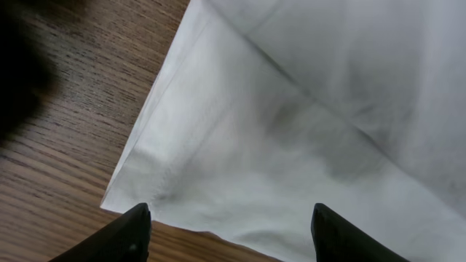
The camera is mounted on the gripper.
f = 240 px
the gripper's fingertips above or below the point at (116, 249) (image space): above
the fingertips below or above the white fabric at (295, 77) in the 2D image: below
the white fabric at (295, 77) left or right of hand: right
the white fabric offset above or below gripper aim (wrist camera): up by 5.0cm
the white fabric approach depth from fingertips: 2.6cm
